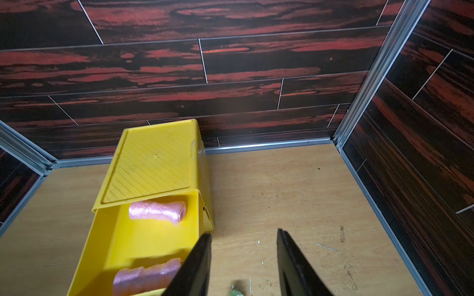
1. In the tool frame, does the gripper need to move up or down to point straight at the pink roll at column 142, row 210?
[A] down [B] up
[A] down
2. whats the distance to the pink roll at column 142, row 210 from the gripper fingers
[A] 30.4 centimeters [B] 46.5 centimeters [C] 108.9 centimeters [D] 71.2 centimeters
[A] 30.4 centimeters
